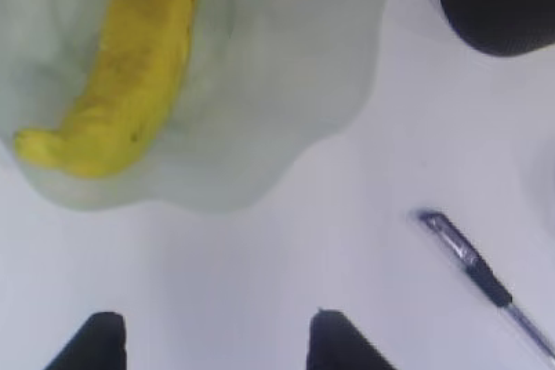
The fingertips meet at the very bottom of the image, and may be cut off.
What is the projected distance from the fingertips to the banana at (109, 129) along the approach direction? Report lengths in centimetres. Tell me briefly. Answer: 15.7 centimeters or so.
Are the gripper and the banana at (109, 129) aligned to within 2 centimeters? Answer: no
